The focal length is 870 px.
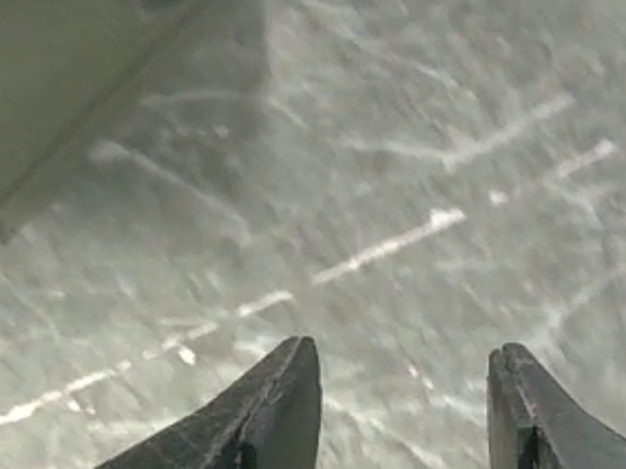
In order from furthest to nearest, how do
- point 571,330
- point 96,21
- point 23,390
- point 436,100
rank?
point 436,100 > point 571,330 > point 23,390 > point 96,21

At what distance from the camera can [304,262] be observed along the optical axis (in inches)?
19.35

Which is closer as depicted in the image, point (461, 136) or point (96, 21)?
point (96, 21)

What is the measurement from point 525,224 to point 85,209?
9.81 inches

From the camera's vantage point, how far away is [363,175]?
1.675 feet

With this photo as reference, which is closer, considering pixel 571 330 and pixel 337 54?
pixel 571 330

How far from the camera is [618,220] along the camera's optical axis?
1.708 feet

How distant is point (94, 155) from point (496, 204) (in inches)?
9.05

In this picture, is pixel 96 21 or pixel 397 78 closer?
pixel 96 21

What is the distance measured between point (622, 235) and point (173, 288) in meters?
0.268

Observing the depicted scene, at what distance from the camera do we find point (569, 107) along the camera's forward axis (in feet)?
1.769

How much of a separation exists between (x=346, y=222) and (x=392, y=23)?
5.29 inches

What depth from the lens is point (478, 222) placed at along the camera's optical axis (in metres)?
0.510

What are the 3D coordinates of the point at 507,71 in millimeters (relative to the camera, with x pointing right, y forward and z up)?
(124, 542, 103)

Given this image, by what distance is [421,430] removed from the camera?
471 millimetres

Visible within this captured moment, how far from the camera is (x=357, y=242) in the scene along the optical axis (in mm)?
498

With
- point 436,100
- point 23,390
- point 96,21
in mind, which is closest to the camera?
point 96,21

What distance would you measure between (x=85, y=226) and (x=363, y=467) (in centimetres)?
19.6

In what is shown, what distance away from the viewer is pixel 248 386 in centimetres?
12.0

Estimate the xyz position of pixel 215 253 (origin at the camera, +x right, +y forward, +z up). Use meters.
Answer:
(-0.051, 0.487, -0.010)

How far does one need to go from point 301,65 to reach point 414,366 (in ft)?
0.624

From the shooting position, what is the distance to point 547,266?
1.662 ft

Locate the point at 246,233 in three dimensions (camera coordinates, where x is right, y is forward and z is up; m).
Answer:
(-0.035, 0.493, 0.000)
